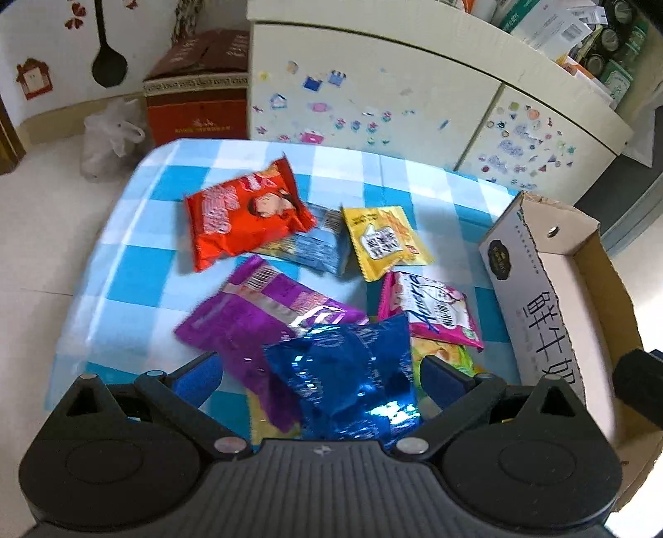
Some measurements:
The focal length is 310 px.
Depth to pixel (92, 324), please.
19.6 centimetres.

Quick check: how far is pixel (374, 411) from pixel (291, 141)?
30.2 centimetres.

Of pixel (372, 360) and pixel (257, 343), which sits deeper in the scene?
Pixel (257, 343).

